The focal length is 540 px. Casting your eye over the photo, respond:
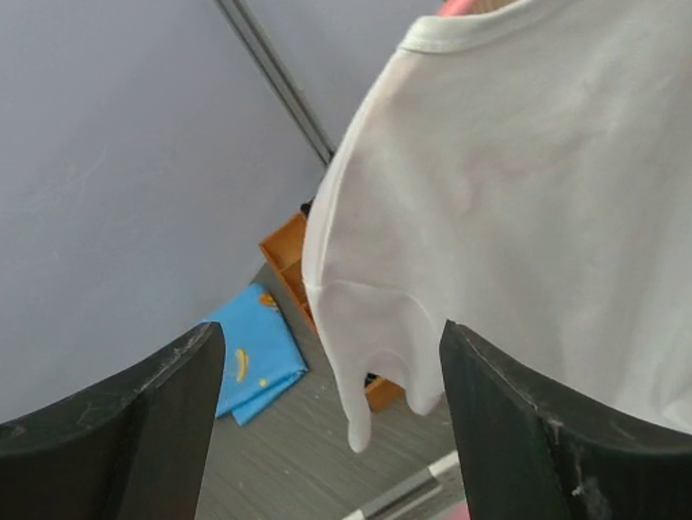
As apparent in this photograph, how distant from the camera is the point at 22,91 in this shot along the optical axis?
2.119ft

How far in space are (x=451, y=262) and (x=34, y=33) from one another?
616 millimetres

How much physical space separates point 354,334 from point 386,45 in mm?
507

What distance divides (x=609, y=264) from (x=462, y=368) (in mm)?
262

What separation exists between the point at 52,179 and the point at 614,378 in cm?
68.8

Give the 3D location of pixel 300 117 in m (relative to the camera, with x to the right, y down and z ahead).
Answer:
(-0.081, -0.251, 0.949)

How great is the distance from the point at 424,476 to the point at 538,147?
35.8 cm

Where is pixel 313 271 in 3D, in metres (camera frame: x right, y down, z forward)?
(-0.017, 0.006, 0.281)

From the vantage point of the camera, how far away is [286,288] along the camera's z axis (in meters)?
0.81

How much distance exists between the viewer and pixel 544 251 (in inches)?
13.13

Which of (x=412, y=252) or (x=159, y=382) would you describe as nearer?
(x=159, y=382)

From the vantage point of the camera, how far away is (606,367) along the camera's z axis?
42.4 centimetres

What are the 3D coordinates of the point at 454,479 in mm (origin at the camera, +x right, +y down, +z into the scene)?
(108, 219, 530)

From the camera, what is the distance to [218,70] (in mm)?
825

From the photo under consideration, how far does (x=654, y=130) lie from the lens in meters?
0.29

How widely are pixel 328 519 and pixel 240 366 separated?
0.27m

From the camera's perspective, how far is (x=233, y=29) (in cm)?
82.2

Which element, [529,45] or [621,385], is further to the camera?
[621,385]

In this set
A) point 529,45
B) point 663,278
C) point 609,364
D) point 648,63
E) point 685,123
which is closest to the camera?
point 529,45

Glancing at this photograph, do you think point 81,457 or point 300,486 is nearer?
point 81,457

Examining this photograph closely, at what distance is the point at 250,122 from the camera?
2.935 ft

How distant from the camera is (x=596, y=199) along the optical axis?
308 mm

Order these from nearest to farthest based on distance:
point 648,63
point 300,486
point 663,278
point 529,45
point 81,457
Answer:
1. point 81,457
2. point 529,45
3. point 648,63
4. point 663,278
5. point 300,486
